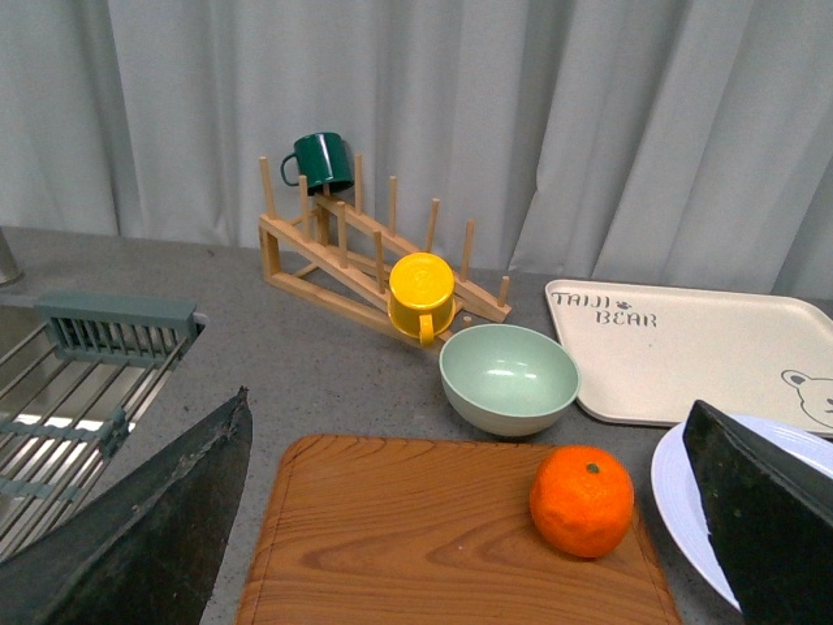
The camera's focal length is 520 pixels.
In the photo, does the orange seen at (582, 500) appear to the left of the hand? No
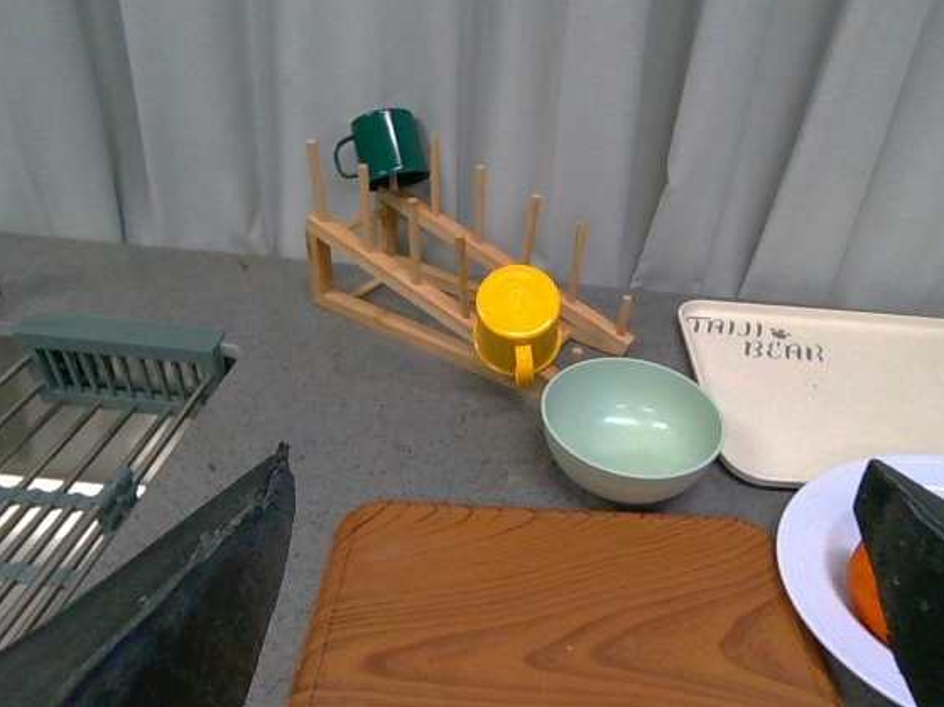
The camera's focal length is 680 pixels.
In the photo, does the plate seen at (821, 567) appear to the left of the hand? No
